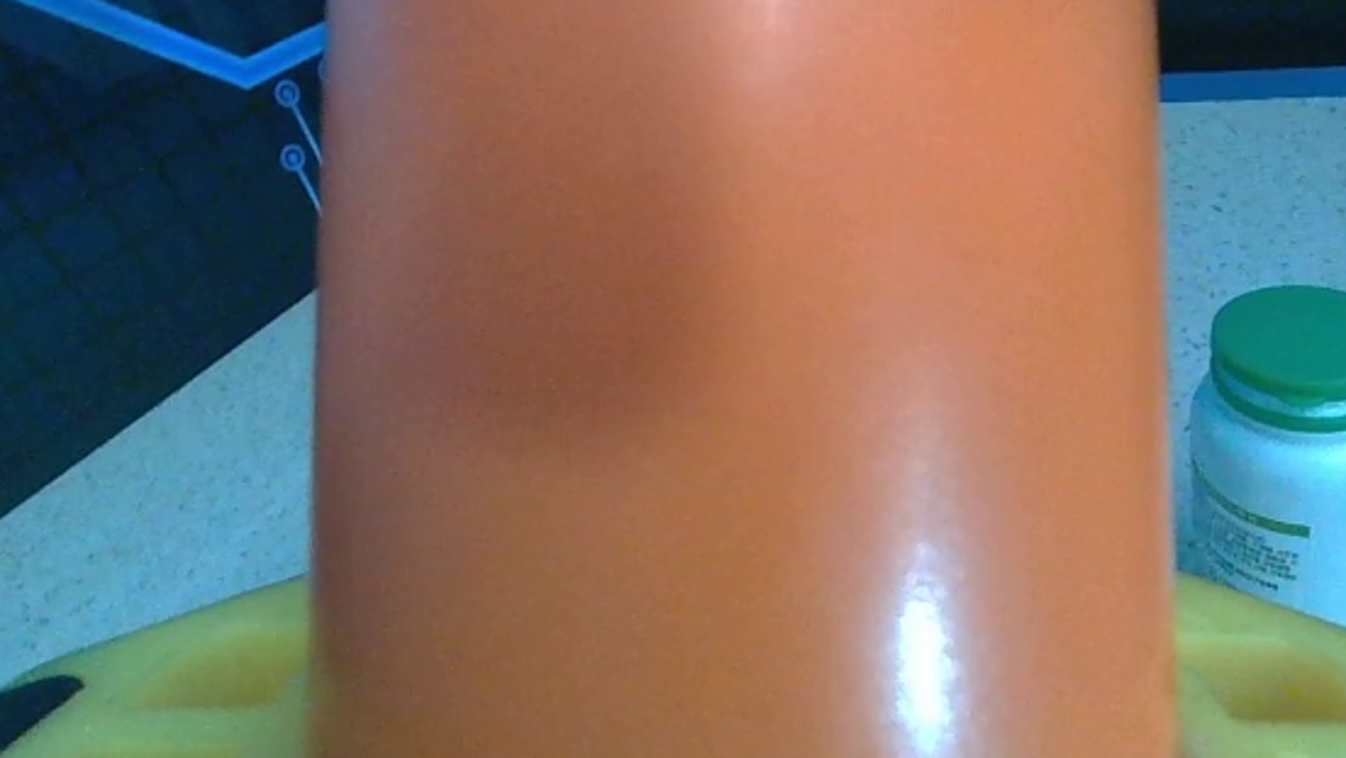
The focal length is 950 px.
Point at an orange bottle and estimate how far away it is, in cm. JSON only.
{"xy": [742, 466], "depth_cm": 4.4}
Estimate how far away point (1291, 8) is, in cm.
57.3
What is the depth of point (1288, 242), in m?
0.426
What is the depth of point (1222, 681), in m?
0.065
